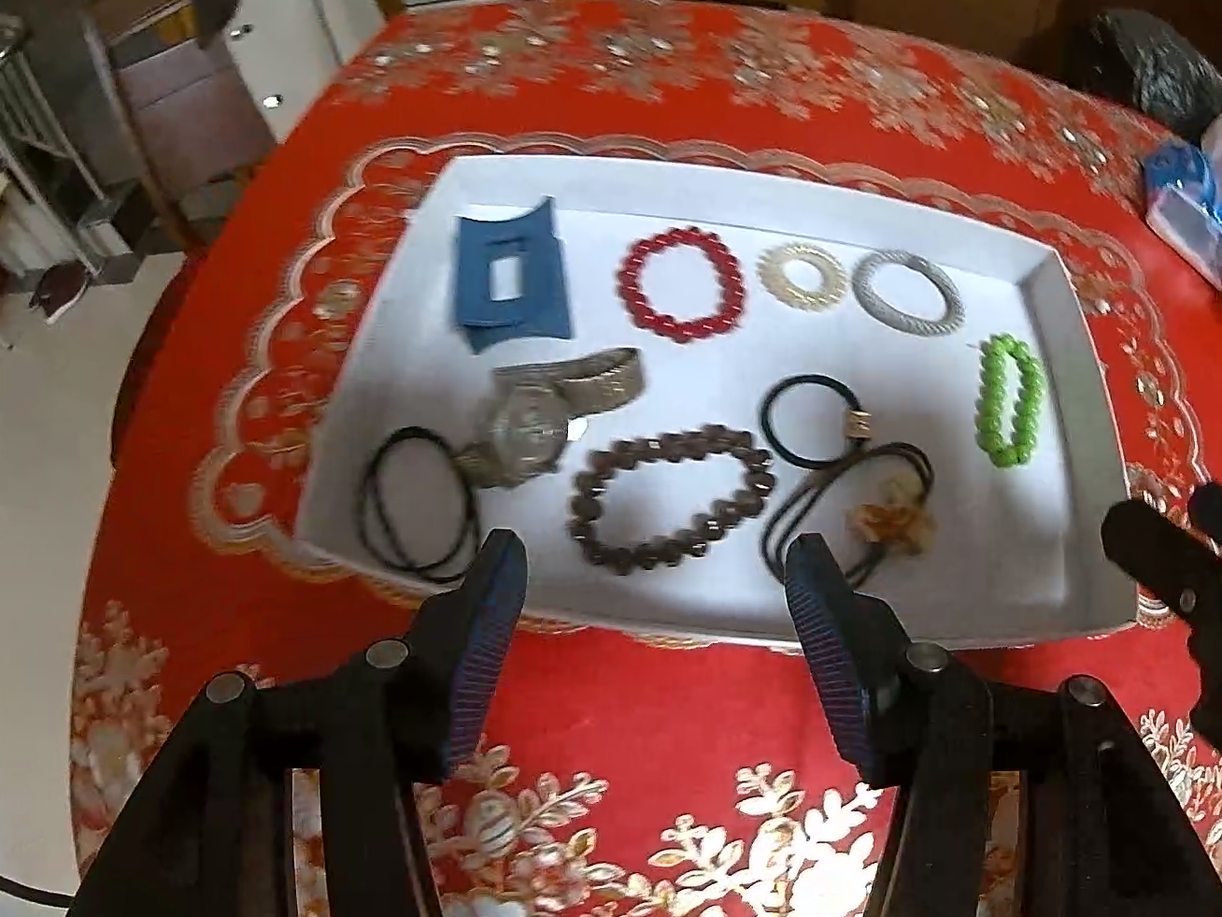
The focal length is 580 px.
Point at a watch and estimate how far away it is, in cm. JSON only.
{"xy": [532, 408], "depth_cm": 21.4}
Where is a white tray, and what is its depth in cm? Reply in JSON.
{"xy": [1015, 567], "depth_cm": 21.0}
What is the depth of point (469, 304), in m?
0.23
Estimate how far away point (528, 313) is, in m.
0.23
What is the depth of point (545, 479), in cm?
22.4
